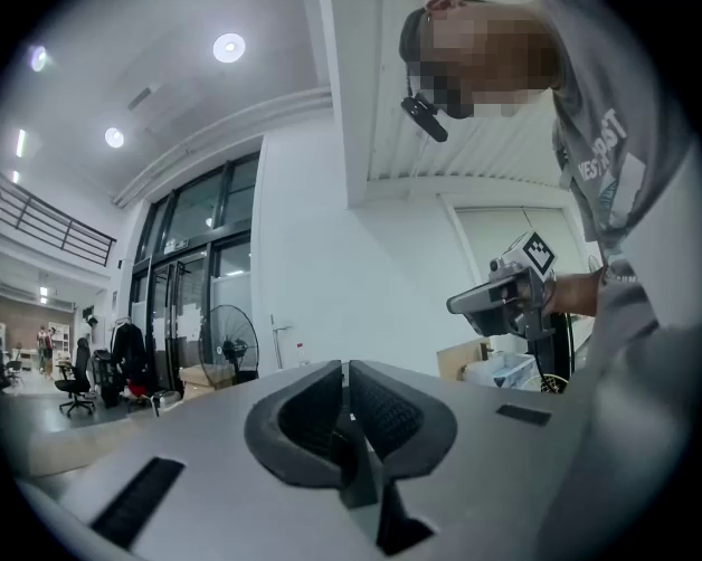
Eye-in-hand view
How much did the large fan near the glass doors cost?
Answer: Can't tell from the photo.
Relative to the camera, is the spot at (x=404, y=314) nearer than the spot at (x=375, y=181)? Answer yes or no.
Answer: yes
Find the depth of the spot at (x=283, y=225). A rough figure will do. Spell it out.
Answer: one hundred seventy-six centimetres
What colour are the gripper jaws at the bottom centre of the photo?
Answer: The gripper jaws are black.
How far from the camera would you say the standing fan at (x=228, y=342) is? A rough figure will do. Spell it out.
Answer: one hundred twenty centimetres
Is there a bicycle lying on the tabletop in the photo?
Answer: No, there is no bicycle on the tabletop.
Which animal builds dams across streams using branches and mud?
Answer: The beaver builds dams from branches and mud.
Figure out whether the spot at (x=328, y=333) or the spot at (x=272, y=134) is nearer the camera.
Answer: the spot at (x=328, y=333)
